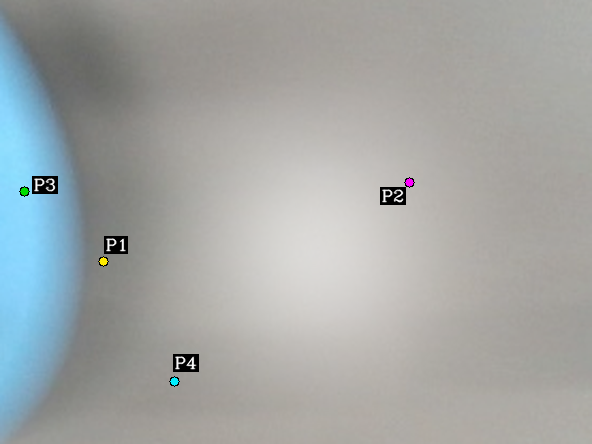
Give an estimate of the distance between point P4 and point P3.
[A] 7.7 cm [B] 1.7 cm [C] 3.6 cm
[A]
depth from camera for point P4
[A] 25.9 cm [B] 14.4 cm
[A]
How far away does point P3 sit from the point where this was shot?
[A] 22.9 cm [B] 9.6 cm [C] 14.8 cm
[A]
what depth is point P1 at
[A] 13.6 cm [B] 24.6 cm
[B]
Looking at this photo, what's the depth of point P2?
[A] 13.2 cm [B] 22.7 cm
[B]
